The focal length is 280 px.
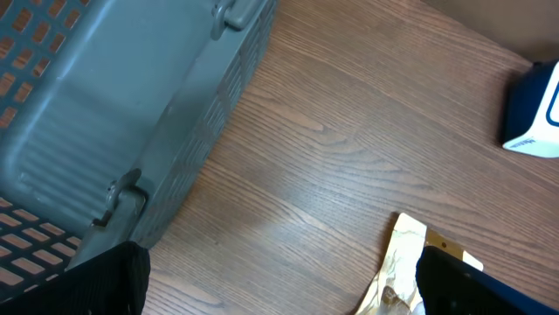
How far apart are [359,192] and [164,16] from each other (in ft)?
1.25

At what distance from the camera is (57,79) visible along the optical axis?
0.38 m

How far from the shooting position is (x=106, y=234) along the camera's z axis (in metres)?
0.19

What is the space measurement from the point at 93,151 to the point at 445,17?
56.2cm

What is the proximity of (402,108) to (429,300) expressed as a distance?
1.269ft

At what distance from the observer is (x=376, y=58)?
0.43 m

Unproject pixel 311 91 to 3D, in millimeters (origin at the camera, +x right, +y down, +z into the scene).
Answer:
(46, -99, 424)

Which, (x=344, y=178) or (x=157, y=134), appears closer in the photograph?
(x=157, y=134)

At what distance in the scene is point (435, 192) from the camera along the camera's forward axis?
16.56 inches

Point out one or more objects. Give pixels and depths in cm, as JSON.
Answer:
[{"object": "grey basket", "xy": [114, 114], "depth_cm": 38.8}]

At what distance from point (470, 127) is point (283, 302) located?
0.38 meters

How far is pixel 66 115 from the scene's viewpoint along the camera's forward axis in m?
0.38

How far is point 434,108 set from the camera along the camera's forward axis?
433mm

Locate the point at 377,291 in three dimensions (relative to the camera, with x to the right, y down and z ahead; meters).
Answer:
(0.138, 0.190, 0.401)

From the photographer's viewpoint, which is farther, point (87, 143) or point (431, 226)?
point (431, 226)

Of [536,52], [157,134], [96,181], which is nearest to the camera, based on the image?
[157,134]

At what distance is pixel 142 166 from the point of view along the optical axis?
0.21 metres

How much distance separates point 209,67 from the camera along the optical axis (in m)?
0.22
